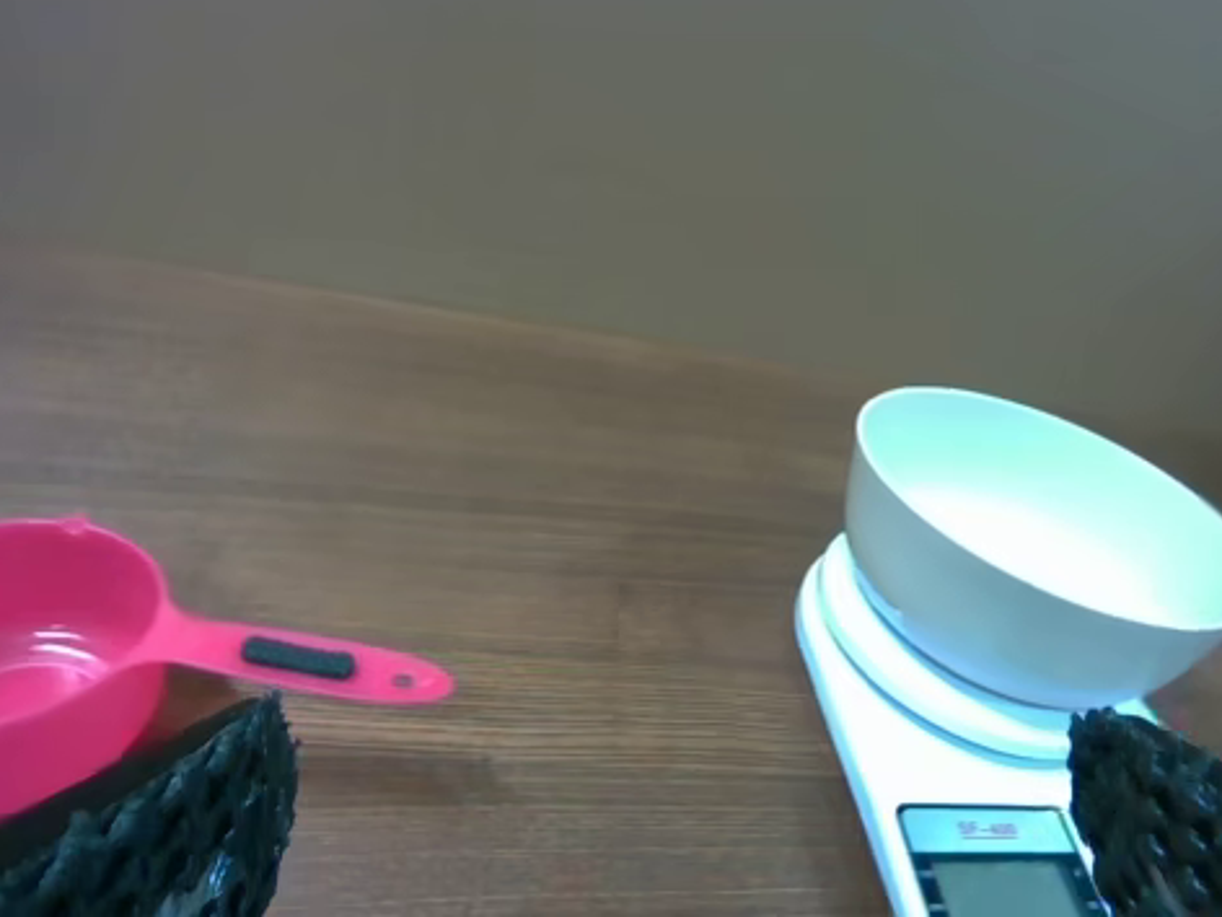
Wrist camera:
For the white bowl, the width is 0.137 m.
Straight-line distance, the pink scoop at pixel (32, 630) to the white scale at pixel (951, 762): 0.320 m.
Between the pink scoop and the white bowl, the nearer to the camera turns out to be the pink scoop.
